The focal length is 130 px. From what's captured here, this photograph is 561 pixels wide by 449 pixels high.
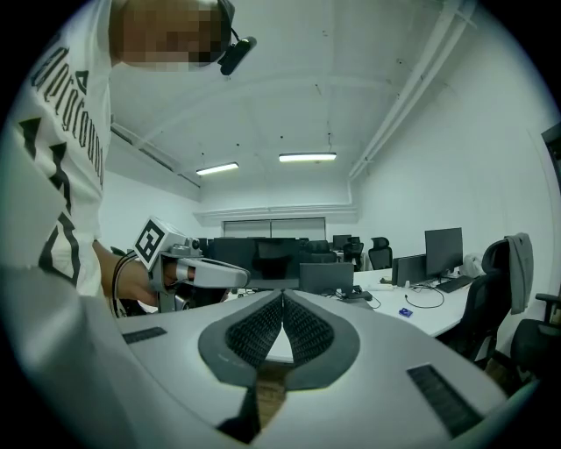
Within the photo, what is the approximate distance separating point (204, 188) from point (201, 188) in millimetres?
183

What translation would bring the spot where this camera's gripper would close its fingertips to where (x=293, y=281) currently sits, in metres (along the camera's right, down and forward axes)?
(0.070, 0.316, 0.749)

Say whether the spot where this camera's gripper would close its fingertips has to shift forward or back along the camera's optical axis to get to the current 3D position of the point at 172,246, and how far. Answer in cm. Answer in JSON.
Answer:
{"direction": "forward", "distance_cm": 7.0}

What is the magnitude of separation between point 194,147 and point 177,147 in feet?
1.514

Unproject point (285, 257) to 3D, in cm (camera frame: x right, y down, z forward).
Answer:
(0.9, 20.5, 86.4)

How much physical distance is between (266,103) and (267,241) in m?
2.485

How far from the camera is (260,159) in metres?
3.393

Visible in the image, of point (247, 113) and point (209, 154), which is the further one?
point (209, 154)

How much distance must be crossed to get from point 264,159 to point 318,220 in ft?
8.064

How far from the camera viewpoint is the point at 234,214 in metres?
4.049

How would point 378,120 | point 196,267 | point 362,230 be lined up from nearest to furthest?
point 196,267
point 378,120
point 362,230

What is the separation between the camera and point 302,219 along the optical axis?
421.4 centimetres

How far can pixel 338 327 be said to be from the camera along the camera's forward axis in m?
0.052

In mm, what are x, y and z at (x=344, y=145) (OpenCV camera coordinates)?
(1472, -1993, 2795)

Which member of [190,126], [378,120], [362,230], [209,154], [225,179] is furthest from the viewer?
[225,179]

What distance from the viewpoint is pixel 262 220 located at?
436.0 centimetres

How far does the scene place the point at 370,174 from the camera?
2.923m

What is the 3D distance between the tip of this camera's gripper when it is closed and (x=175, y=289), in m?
0.187

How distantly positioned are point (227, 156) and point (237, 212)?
1657mm

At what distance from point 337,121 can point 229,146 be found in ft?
8.380

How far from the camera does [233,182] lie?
4.101m

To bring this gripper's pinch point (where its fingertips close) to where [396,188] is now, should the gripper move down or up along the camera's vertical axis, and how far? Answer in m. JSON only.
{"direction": "up", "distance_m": 0.774}

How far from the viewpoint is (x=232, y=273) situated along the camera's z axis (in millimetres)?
183

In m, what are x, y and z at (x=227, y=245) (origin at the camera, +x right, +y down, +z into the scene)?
(-0.401, 0.133, 0.897)

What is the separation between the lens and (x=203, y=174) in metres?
2.909

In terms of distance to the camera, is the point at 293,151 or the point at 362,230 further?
the point at 362,230
